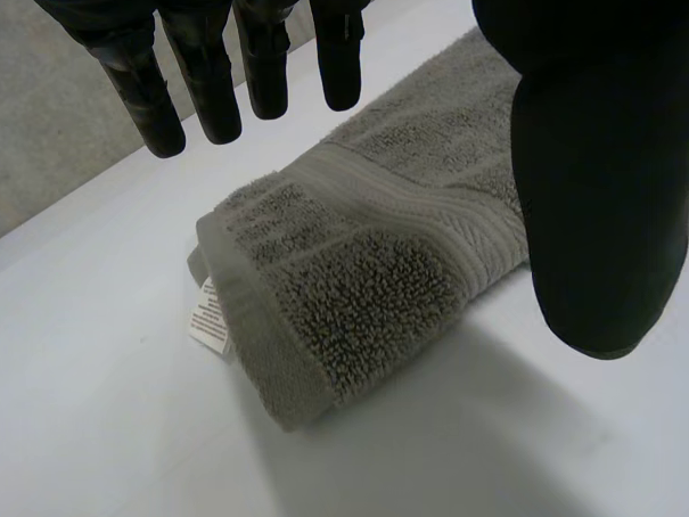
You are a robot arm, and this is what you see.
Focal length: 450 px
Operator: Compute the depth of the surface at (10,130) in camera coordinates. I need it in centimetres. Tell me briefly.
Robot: Roughly 54.9 cm.
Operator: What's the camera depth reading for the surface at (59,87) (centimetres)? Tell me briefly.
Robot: Roughly 55.1 cm.
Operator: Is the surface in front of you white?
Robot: Yes, it is.
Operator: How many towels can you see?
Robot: I can see one towel.
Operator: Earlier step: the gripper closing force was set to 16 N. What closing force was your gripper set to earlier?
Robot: My gripper's closing force was set to 16 N.
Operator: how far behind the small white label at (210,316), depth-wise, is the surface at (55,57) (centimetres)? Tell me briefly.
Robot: Looks like 31.0 cm.
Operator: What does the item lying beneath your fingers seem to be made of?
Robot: Soft looped fabric
